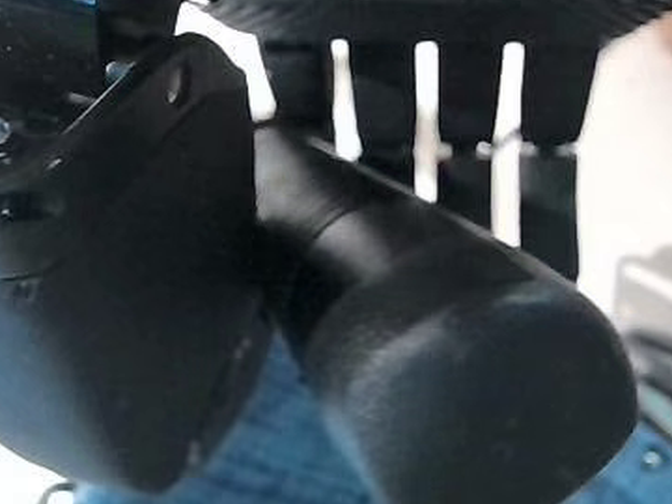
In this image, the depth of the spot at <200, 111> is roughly 6.7 cm.
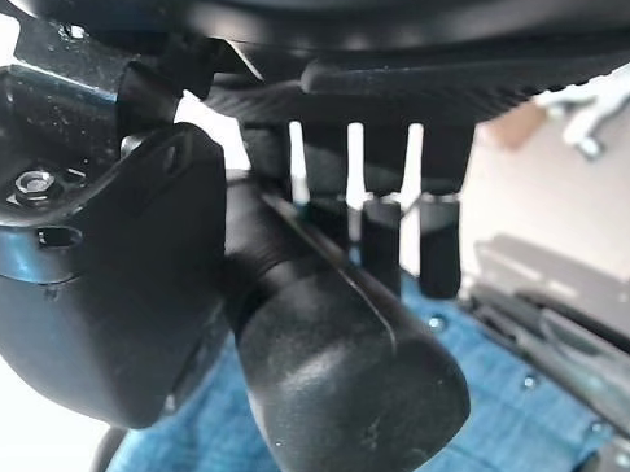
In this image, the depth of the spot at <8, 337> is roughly 6.9 cm.
